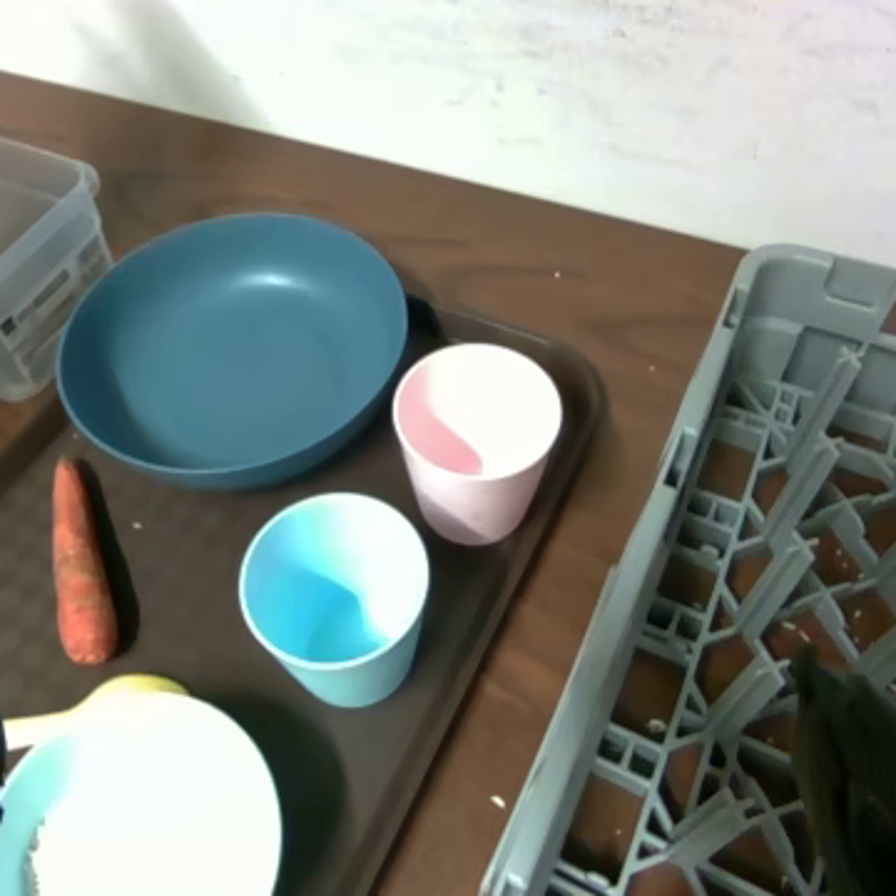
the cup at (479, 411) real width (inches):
3
